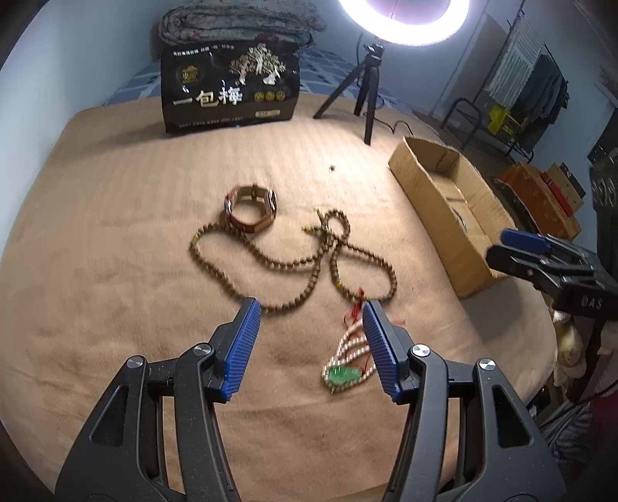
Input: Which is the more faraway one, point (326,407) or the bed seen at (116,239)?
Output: My answer is the bed seen at (116,239).
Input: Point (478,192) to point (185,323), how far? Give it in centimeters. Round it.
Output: The distance is about 49cm.
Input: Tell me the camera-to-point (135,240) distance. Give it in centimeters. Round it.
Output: I'd say 20cm.
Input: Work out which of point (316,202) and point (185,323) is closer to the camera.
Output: Point (185,323) is closest.
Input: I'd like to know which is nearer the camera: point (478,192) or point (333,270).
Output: Point (333,270) is closer to the camera.
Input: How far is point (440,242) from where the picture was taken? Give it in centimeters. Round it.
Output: 29cm or so.
